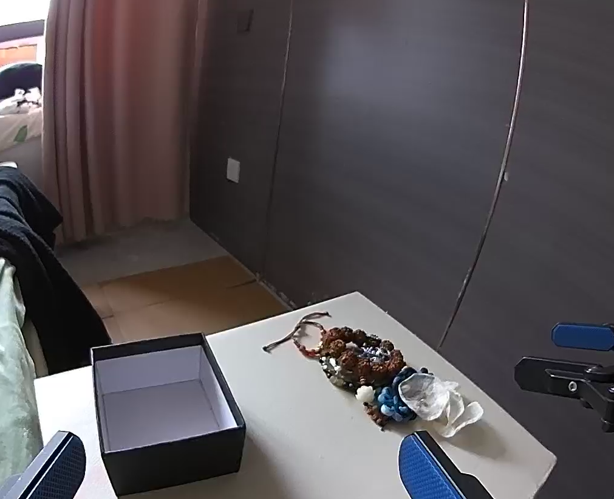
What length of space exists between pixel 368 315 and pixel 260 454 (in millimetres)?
266

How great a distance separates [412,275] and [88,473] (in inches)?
31.21

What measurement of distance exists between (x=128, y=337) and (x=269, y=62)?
100.4cm

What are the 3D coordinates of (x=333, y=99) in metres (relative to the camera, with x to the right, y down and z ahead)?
(0.085, -0.419, 0.990)

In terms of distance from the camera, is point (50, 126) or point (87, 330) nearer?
point (87, 330)

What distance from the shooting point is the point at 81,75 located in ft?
3.87

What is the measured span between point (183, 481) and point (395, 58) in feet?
3.01

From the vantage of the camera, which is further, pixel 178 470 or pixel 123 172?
pixel 123 172

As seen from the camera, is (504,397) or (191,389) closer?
(191,389)

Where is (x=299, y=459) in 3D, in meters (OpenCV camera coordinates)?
(-0.001, 0.173, 0.277)

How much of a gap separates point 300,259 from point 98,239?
981 millimetres

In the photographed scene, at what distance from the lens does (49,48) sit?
102.4cm

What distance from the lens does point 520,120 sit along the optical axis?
2.010 feet

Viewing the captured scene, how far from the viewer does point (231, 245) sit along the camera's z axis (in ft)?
5.09

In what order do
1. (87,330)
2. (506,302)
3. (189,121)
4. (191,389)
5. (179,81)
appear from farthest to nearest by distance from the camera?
(189,121) > (179,81) > (87,330) > (506,302) > (191,389)

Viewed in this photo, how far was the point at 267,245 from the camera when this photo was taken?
134.1cm

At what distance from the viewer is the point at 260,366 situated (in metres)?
0.38

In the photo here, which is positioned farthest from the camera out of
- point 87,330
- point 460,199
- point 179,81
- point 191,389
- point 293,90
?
point 179,81

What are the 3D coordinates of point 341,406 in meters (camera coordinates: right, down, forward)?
(0.037, 0.151, 0.344)

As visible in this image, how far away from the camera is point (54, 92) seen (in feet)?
3.69

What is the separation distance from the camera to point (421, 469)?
3.55 inches

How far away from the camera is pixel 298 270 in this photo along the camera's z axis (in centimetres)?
121.8

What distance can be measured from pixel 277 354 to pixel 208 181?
1.36 metres
